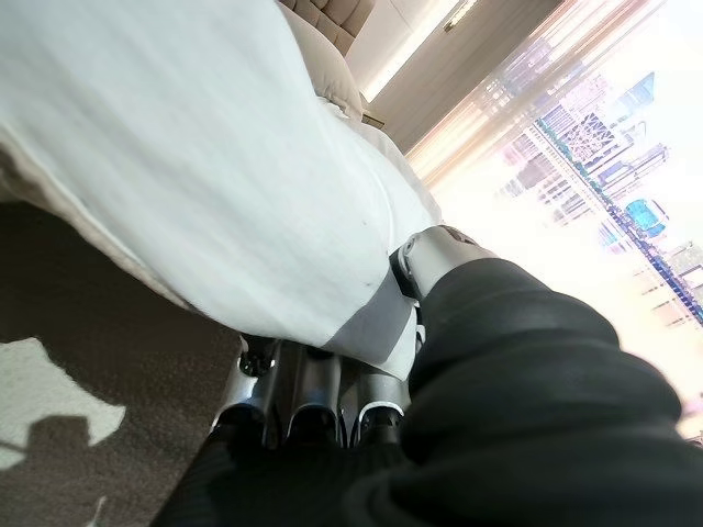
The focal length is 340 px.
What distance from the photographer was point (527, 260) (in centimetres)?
285.0

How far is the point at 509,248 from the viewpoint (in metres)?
2.910

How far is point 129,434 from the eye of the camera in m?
0.286

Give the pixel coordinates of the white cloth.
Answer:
(166, 165)

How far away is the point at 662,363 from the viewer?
2.525 meters
